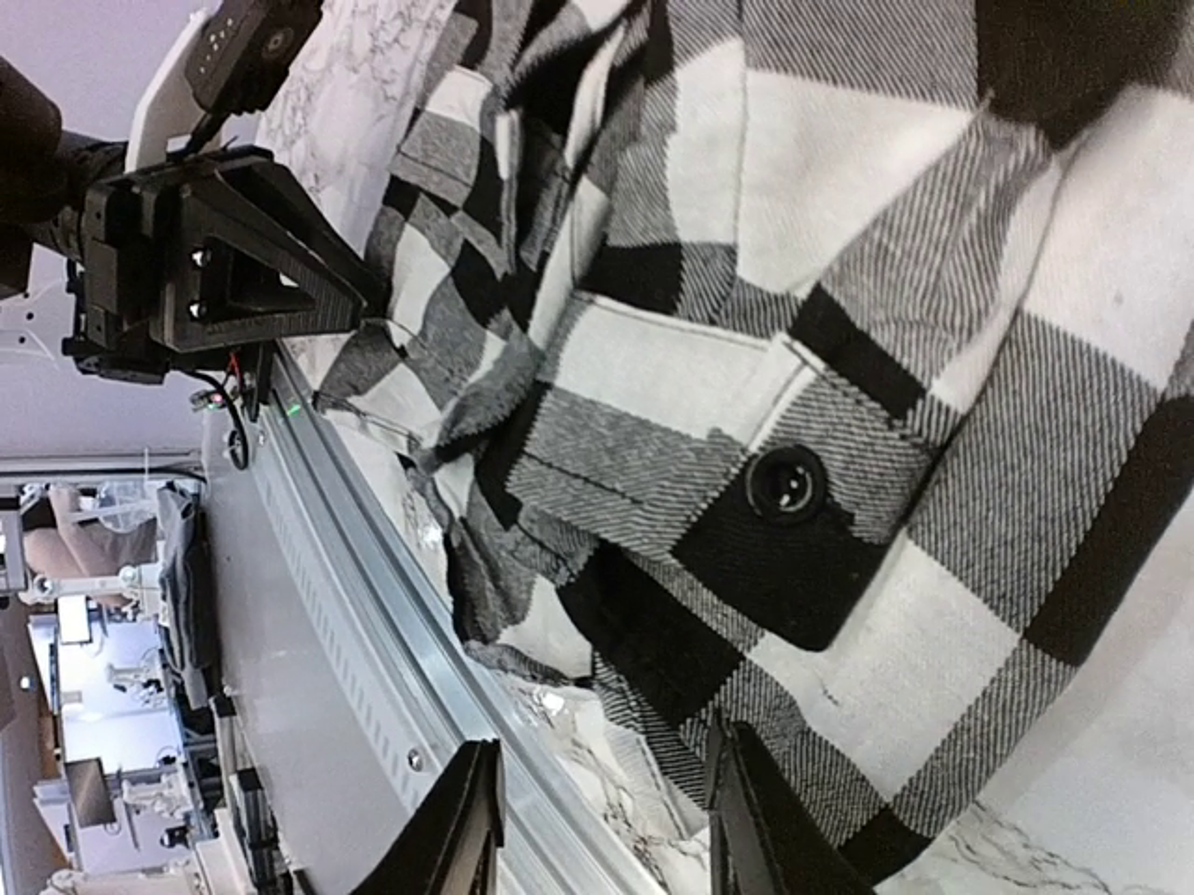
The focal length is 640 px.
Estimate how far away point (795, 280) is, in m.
0.101
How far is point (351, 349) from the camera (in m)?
0.228
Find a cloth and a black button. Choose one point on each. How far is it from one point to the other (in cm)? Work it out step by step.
Cloth: at (777, 368), depth ≈ 9.4 cm
Black button: at (786, 480), depth ≈ 9.3 cm
Gap in the image plane ≈ 1.7 cm
Depth gap = 9.4 − 9.3 = 0.1 cm
Total distance = √(gap in the image plane² + depth gap²) = √(1.7² + 0.1²) = 1.7 cm
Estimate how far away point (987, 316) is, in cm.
7.1
